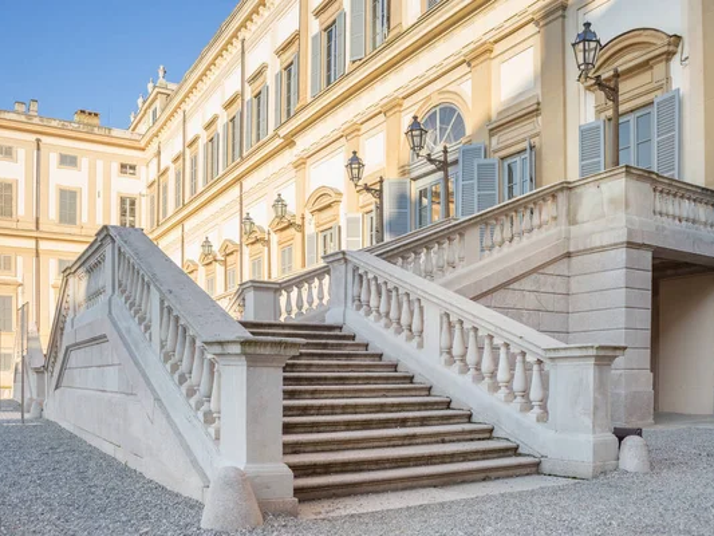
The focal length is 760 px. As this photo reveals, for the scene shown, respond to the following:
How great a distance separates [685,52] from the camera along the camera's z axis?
12.0m

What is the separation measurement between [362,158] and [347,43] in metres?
3.59

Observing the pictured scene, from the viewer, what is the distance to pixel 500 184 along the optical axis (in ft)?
49.9

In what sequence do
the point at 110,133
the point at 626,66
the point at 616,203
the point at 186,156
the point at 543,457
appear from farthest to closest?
the point at 110,133, the point at 186,156, the point at 626,66, the point at 616,203, the point at 543,457

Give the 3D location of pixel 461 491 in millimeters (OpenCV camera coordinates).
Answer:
(813, 1734, 5913)

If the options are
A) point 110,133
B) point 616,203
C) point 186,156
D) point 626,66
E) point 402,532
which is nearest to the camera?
point 402,532

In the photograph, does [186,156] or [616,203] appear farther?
[186,156]

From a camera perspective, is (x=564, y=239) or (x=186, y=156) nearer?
(x=564, y=239)

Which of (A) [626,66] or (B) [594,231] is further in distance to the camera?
(A) [626,66]

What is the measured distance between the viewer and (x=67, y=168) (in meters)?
41.2

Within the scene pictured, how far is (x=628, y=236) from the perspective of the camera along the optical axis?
10.1m

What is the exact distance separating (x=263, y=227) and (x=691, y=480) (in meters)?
21.6

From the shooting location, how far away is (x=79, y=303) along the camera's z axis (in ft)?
34.9

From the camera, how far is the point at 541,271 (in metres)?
10.7

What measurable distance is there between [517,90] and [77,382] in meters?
9.89

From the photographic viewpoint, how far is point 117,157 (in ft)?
139

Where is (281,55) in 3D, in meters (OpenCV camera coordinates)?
(-2.56, -7.24, 26.03)

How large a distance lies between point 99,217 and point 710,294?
35.7 m

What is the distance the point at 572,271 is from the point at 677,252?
4.78 ft

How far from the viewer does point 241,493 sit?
15.6ft

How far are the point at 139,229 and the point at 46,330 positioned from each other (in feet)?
113

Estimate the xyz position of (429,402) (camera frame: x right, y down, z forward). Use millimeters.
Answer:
(718, 1336, 7552)

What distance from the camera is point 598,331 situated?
1046 cm
